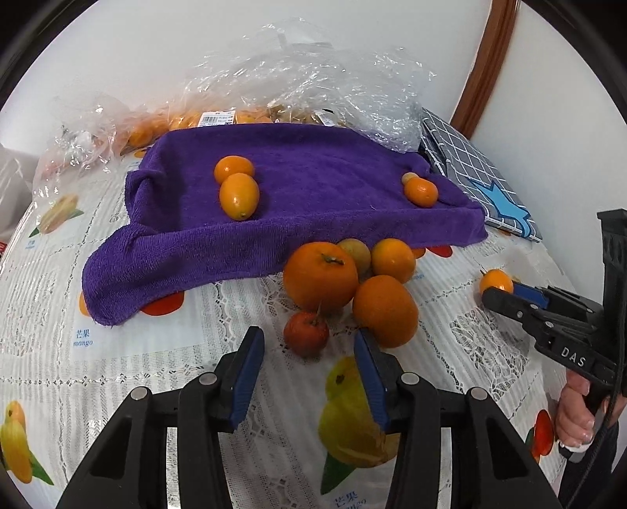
If a box is put right beside the small round orange at column 421, row 192 on its right-hand side in the picture, is it horizontally closer to the small red fruit at column 306, row 333 than the small round orange at column 421, row 192 is?
Answer: No
For an observer way out past the small red fruit at column 306, row 333 and the small round orange at column 421, row 192, facing the camera, which would be the foreground object, the small red fruit at column 306, row 333 or the small round orange at column 421, row 192?
Answer: The small round orange
From the camera's viewpoint, should the small red fruit at column 306, row 333 be moved left or right to close the sideways gap to the small round orange at column 421, row 192?
Answer: Right
If they were exactly equal in size, which would fill less of the frame: the small round orange at column 421, row 192 or the small red fruit at column 306, row 333?
Answer: The small round orange
If this image loads line by line from the top down, which of the small red fruit at column 306, row 333 or the small round orange at column 421, row 192 appears on screen first?
Answer: The small round orange
